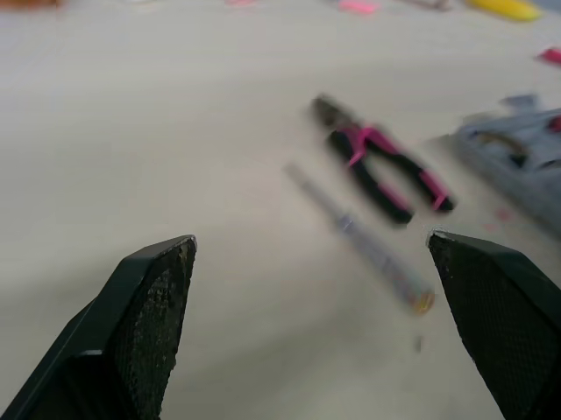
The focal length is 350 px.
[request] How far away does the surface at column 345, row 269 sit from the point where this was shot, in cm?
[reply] 17.6
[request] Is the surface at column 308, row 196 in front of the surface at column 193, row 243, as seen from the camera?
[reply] no
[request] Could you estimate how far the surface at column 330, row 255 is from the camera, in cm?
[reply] 18.1
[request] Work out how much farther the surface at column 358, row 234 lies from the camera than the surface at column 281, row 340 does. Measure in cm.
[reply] 6.0
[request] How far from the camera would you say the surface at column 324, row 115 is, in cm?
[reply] 27.8
